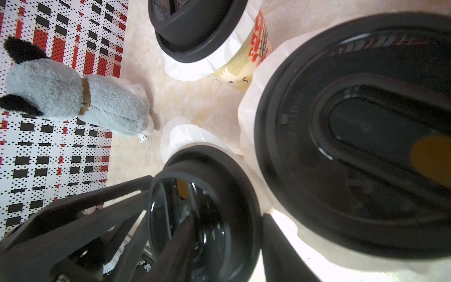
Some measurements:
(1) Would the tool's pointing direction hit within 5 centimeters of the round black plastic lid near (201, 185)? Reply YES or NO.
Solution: YES
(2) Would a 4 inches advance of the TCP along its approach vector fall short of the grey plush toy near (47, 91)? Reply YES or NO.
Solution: YES
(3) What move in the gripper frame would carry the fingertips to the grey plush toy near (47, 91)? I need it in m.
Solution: left: 0.320; up: 0.033; forward: 0.219
